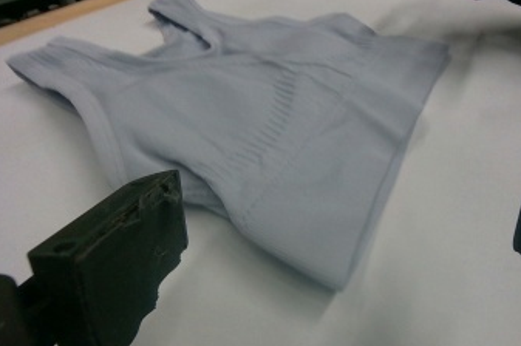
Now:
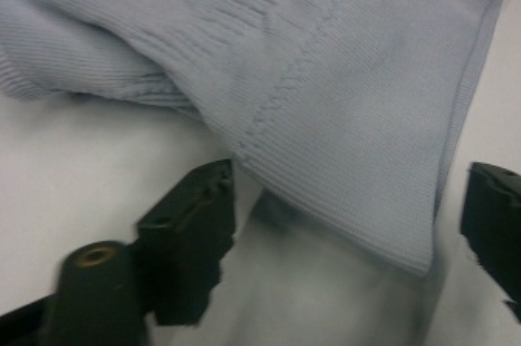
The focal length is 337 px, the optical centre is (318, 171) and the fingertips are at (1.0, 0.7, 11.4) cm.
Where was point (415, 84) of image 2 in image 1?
[346, 192]
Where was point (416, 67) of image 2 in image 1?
[348, 183]
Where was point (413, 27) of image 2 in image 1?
[346, 162]
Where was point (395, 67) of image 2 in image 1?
[333, 183]
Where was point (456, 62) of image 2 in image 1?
[375, 181]
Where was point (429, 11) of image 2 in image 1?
[356, 155]
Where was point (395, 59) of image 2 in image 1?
[334, 179]
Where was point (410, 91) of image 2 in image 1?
[345, 199]
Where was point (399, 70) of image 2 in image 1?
[336, 184]
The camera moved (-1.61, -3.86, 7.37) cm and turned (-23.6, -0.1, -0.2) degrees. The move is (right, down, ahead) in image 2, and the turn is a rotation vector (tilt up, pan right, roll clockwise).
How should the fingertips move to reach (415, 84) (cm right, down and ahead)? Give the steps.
Match in image 1: (346, 192)
Lens distortion: small
With the camera's turn undone = (346, 192) rotated by (23.6, 0.1, 0.2) degrees = (349, 48)
Disparity in x = 349 - 415 = -66 px
Pixels from centre = 349 - 318 = 31 px
Depth = (focal length · move right - pixels from centre · move ahead) / disparity = (337 · (-1.61) - 31 · 7.37) / (-66) = (-542.57 - 228.47) / (-66) = -771.04 / (-66) = 11.7 cm
Right of the camera = (x - centre x) · depth / focal length = (415 - 318) · 11.7 / 337 = 3.4 cm
Down from the camera = (y - centre y) · depth / focal length = (84 - 171) · 11.7 / 337 = -3.0 cm
Offset = (right, down, depth) - fingertips = (3.4, -3.0, 11.7) - (1.0, 0.7, 11.4) = (2.4, -3.7, 0.3) cm
Would the fingertips close on that exact spot? no
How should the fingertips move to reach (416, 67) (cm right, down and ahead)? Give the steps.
Match in image 1: (348, 183)
Lens distortion: small
With the camera's turn undone = (348, 183) rotated by (23.6, 0.1, 0.2) degrees = (351, 38)
Disparity in x = 351 - 416 = -65 px
Pixels from centre = 351 - 318 = 33 px
Depth = (focal length · move right - pixels from centre · move ahead) / disparity = (337 · (-1.61) - 33 · 7.37) / (-65) = (-542.57 - 243.21) / (-65) = -785.78 / (-65) = 12.1 cm
Right of the camera = (x - centre x) · depth / focal length = (416 - 318) · 12.1 / 337 = 3.5 cm
Down from the camera = (y - centre y) · depth / focal length = (67 - 171) · 12.1 / 337 = -3.7 cm
Offset = (right, down, depth) - fingertips = (3.5, -3.7, 12.1) - (1.0, 0.7, 11.4) = (2.5, -4.4, 0.7) cm
Would the fingertips close on that exact spot? no
